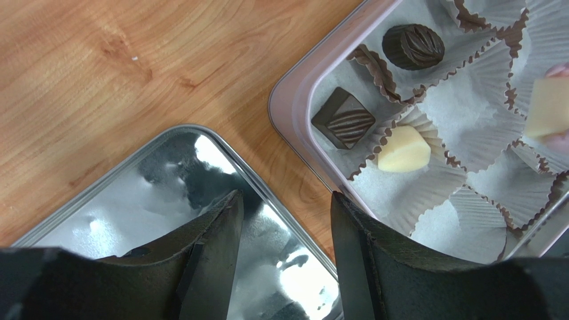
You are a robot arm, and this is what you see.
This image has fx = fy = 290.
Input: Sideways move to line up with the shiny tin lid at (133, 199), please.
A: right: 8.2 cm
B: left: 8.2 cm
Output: B
